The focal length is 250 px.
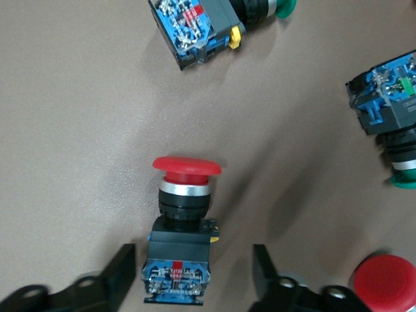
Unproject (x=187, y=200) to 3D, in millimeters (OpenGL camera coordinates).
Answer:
(-12, -22, -132)

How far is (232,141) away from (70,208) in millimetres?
109

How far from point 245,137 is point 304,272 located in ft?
0.325

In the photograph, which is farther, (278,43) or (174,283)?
(278,43)

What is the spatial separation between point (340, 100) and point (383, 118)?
0.092 feet

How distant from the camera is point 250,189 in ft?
0.538

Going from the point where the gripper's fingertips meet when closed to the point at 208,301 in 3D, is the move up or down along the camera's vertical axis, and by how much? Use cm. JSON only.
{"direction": "down", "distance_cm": 3.0}

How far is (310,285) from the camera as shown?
0.168m

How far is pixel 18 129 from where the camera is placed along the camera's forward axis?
0.151m

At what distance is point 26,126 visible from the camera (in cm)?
15.2

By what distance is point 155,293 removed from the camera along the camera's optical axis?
0.132 m

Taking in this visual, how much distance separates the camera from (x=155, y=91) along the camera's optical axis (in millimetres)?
158

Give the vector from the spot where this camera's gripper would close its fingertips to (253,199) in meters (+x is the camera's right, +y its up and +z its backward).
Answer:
(0.039, 0.036, 0.000)

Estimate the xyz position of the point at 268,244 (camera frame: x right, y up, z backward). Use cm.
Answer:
(3.8, -5.7, -16.5)

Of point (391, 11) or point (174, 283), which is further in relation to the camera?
point (391, 11)

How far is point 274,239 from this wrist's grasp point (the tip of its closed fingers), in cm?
5.4

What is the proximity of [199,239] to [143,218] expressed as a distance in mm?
44

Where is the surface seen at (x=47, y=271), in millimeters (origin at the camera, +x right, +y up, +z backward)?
(-100, -69, -154)

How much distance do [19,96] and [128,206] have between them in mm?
94

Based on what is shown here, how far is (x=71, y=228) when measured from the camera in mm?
155

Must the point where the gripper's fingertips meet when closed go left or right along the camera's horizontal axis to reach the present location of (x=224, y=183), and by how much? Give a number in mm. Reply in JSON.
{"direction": "right", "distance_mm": 20}

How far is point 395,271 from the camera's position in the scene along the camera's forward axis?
159 mm

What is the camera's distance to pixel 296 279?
6.57 inches

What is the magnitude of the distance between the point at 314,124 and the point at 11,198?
0.197 metres

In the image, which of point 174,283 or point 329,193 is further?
point 329,193
